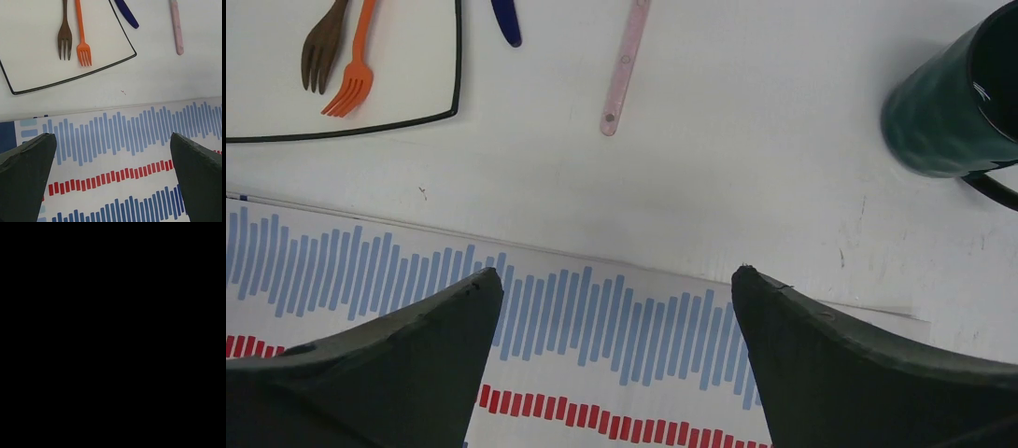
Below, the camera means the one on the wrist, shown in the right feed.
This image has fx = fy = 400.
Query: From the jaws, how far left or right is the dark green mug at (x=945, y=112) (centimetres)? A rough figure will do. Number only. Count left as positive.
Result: -19
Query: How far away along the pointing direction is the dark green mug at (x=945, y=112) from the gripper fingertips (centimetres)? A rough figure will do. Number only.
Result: 12
